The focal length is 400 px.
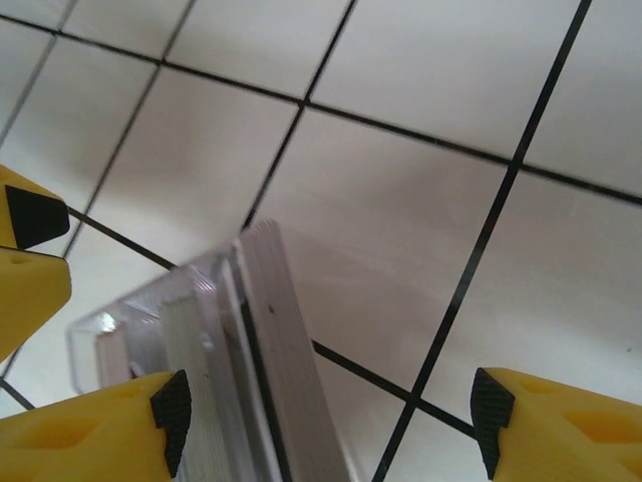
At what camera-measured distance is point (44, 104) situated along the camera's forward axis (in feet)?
0.837

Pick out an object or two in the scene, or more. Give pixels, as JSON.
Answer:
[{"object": "cards", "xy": [281, 341]}, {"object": "tray", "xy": [111, 332]}]

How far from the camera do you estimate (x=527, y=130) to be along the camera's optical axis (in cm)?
15.8

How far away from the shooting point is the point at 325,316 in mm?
169

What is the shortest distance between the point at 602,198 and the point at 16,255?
0.198m

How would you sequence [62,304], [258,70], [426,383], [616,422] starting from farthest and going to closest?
1. [258,70]
2. [426,383]
3. [62,304]
4. [616,422]

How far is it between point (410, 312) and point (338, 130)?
89 millimetres

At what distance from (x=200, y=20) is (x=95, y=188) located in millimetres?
114

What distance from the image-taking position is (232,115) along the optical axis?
0.674 feet

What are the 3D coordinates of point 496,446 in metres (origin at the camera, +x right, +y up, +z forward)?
(0.036, -0.042, 0.081)

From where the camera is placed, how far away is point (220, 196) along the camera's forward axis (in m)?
0.198

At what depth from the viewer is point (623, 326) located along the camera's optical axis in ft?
0.442

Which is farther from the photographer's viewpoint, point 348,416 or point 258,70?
point 258,70

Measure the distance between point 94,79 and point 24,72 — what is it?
0.068 m

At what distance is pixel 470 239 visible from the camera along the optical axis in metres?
0.156

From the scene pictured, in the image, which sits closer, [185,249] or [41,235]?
[41,235]

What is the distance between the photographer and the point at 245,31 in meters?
0.214

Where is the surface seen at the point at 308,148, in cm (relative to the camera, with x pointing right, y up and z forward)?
(-0.6, 4.6, 18.8)
